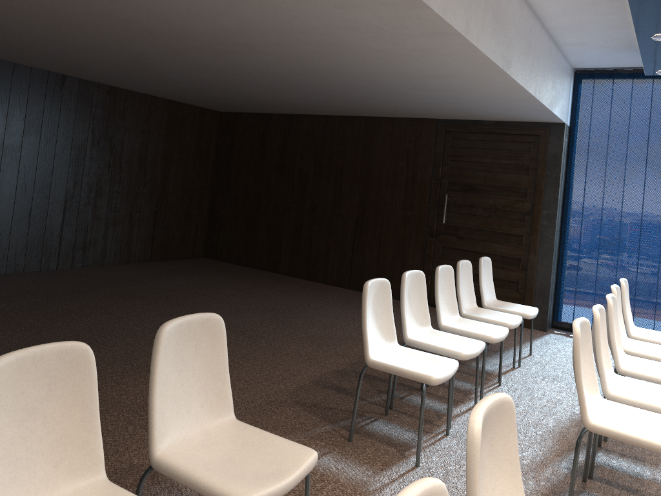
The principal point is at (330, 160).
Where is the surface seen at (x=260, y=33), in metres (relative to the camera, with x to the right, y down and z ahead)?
(-0.50, -0.90, 4.01)

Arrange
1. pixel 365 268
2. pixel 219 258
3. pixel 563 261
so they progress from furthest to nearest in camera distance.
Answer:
pixel 219 258
pixel 365 268
pixel 563 261

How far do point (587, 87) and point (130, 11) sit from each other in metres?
5.36

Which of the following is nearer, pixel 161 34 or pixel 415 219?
pixel 161 34

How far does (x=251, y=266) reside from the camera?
891cm

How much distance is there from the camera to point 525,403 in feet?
13.7

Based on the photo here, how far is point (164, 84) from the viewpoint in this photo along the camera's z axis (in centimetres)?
701

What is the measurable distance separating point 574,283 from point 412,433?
404cm

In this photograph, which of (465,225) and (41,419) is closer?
(41,419)

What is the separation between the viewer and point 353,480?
2.83m

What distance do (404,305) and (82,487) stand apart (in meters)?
2.52

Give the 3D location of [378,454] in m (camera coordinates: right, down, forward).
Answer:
(0.27, 1.62, 3.12)

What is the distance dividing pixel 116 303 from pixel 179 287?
3.78 ft

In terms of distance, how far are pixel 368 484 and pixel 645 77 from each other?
18.5 feet

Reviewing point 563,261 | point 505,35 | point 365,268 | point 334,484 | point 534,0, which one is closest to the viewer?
point 334,484

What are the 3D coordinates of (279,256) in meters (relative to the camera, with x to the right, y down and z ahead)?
(-0.78, 1.47, 8.65)

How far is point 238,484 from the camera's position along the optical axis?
1.82m

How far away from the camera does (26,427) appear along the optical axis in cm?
163

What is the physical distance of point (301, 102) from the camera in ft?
24.1

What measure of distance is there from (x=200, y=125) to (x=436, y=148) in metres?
3.90

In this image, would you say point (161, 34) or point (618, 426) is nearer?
point (618, 426)

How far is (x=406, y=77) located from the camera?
4.99 meters

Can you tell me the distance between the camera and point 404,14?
3218 millimetres
